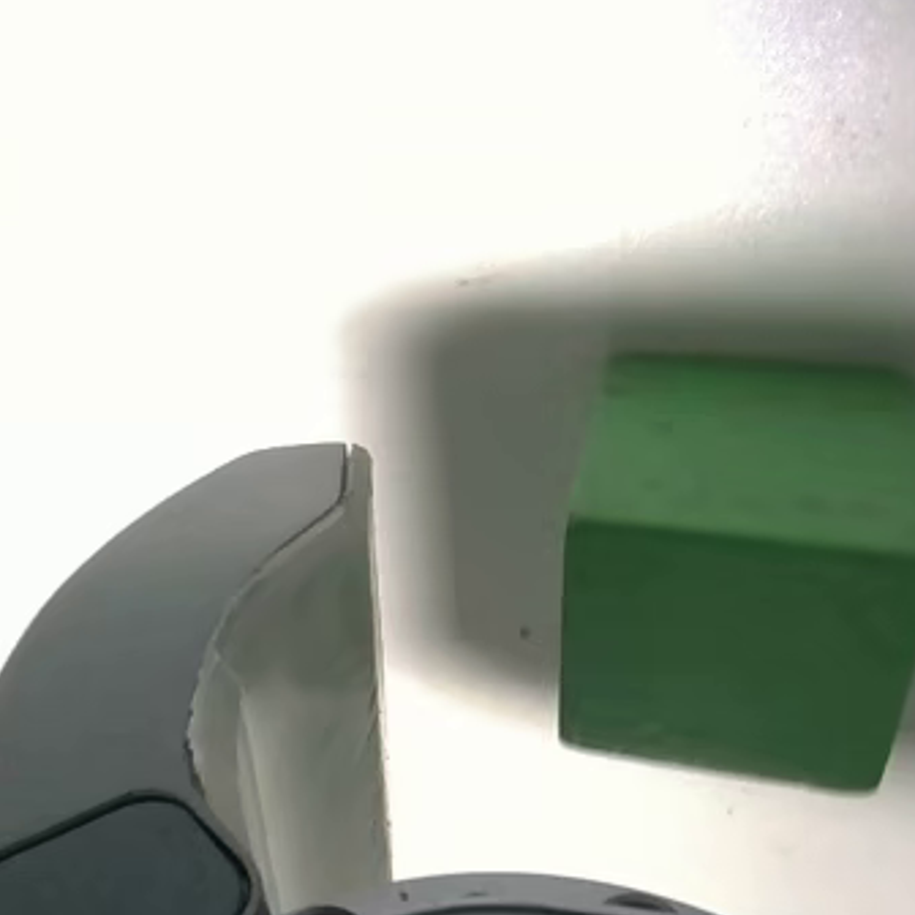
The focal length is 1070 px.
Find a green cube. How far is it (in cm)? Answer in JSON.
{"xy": [752, 581], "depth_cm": 11.9}
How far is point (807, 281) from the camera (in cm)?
13.6
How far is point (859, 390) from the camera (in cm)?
13.6
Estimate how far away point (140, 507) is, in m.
0.199
